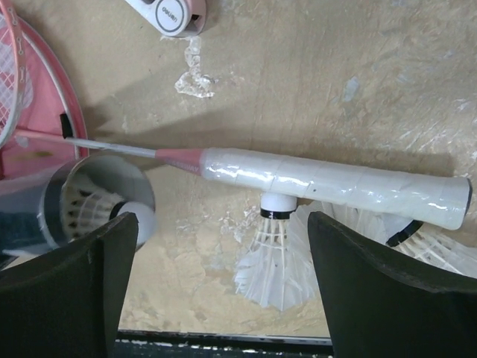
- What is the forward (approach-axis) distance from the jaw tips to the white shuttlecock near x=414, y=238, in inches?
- 0.7in
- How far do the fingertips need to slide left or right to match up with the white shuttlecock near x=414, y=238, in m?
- 0.118m right
